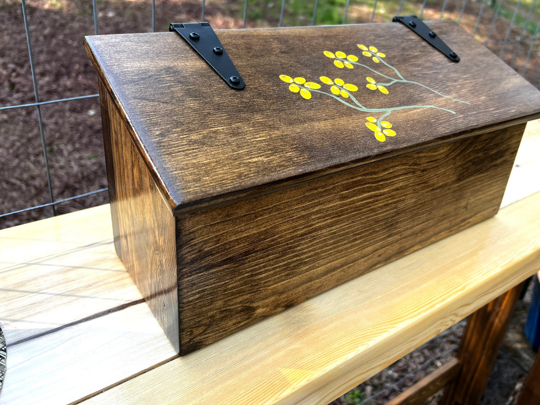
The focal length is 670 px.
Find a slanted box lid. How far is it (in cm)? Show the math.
Pixel: (303, 102)
Edges: (125, 115), (539, 92)
Apparent size = sqrt((539 - 125)**2 + (115 - 92)**2) = 415 px
Physical size ~ 36.8 cm
Depth = focal length * physical size / apparent size = 670 * 36.8 / 415 = 59.4 cm
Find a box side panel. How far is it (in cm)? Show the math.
Pixel: (330, 230)
Edges: (179, 292), (517, 150)
Apparent size = sqrt((517 - 179)**2 + (292 - 150)**2) = 367 px
Physical size ~ 33.0 cm
Depth = focal length * physical size / apparent size = 670 * 33.0 / 367 = 60.2 cm
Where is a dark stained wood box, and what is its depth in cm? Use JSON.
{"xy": [296, 160], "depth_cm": 54.4}
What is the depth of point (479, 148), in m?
0.69
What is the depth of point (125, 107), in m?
0.53
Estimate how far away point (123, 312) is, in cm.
59.9
